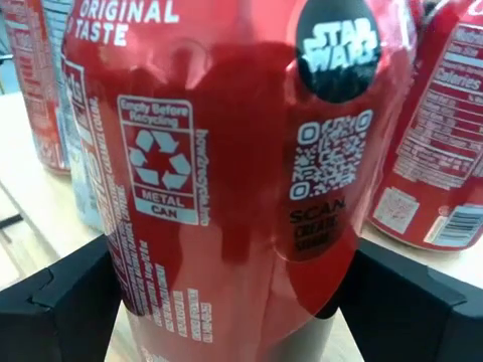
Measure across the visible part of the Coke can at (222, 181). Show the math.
Physical size: about 5.9 cm
Edges: (94, 181), (375, 181)
Apparent size = 375 - 94 = 281 px
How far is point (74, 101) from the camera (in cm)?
6.3
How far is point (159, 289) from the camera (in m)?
0.073
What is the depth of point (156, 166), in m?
0.057
